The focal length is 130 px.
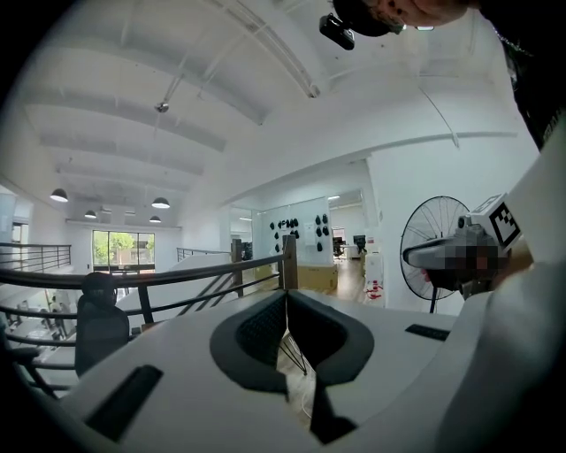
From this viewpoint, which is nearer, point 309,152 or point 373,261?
point 309,152

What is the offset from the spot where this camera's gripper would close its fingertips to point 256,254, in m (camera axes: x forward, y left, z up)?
(4.264, 0.957, -0.904)

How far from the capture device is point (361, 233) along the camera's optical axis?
5805mm

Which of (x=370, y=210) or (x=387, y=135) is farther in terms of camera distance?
(x=370, y=210)

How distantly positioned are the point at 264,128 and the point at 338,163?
163.6 cm

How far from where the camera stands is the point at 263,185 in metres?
2.21

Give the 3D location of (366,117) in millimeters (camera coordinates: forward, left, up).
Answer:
(1204, -1000, 1325)

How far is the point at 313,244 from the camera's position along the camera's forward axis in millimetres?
3615

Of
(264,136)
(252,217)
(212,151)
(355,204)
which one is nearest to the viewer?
(264,136)

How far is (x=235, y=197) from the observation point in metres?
2.74

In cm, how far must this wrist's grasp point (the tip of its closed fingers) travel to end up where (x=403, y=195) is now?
158.6

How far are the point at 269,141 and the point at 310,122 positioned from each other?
0.81m

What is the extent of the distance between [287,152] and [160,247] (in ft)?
22.25

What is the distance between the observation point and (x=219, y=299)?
2.20 meters

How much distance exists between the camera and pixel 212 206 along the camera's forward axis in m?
3.25

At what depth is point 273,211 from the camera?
4.52 meters

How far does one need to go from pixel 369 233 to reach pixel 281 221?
268.8 centimetres

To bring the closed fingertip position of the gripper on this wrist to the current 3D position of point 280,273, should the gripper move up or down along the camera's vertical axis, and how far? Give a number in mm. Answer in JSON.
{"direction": "down", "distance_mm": 550}

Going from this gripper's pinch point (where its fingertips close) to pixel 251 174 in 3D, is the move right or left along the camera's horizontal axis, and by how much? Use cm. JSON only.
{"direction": "left", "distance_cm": 60.9}

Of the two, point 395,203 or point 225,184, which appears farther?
point 225,184

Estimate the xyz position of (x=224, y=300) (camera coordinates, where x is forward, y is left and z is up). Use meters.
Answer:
(2.293, 1.177, -1.462)

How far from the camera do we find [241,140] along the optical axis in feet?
8.69

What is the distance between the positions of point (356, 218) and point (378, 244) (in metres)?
4.40

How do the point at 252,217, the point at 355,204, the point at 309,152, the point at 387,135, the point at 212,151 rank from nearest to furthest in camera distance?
the point at 387,135 → the point at 309,152 → the point at 212,151 → the point at 252,217 → the point at 355,204

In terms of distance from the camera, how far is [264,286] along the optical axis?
3.44m

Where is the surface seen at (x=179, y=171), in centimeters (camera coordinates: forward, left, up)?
(347.1, 334.2, 175.7)

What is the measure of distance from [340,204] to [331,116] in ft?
15.39
